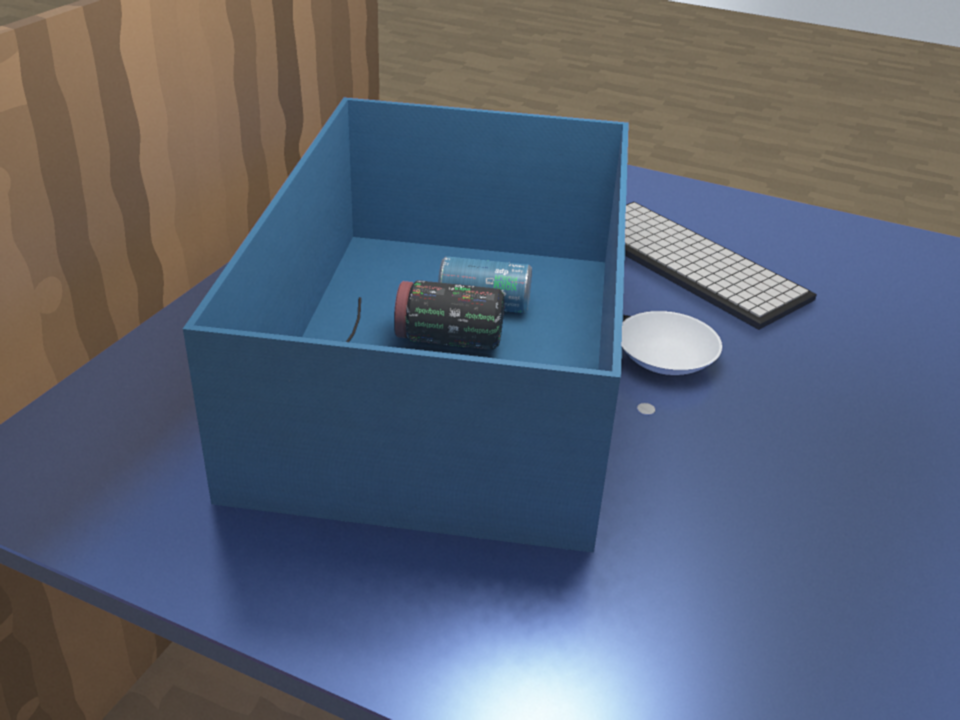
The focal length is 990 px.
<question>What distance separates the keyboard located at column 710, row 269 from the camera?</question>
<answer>The depth is 1.44m.</answer>
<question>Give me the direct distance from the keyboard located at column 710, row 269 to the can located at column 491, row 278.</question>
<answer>It's about 0.35m.</answer>
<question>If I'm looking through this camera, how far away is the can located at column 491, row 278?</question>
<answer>I'd say 1.31m.</answer>
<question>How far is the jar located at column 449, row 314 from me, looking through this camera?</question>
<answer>Close to 1.23m.</answer>
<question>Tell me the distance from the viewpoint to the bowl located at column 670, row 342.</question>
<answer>Its depth is about 1.30m.</answer>
